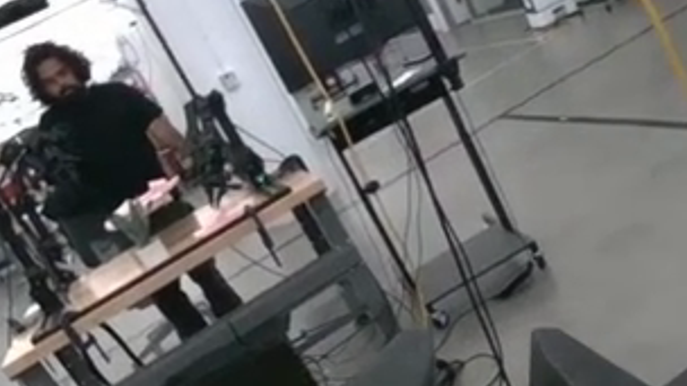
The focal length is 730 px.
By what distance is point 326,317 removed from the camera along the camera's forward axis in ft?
10.722

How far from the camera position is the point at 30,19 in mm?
3175

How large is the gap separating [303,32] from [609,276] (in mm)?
1498

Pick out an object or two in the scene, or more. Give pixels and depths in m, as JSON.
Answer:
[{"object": "person", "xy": [111, 132], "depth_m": 3.084}]

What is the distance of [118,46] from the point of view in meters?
3.278

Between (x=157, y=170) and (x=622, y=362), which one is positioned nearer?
(x=622, y=362)

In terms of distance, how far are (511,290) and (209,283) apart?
1.252 m

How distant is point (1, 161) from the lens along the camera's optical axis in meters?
3.155

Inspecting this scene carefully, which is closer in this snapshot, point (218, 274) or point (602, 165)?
point (218, 274)

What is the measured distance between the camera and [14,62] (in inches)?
127.24

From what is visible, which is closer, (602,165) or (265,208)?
(265,208)

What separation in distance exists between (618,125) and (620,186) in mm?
877

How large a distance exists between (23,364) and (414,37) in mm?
1846

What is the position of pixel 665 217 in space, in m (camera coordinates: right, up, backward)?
(1.369, -0.105, -2.976)

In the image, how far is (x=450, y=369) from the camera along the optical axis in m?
2.730

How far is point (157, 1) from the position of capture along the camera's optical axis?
10.944 feet

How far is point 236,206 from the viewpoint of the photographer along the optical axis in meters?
2.836

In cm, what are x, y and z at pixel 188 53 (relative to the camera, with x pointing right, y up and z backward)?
(-67.5, 61.6, -338.8)
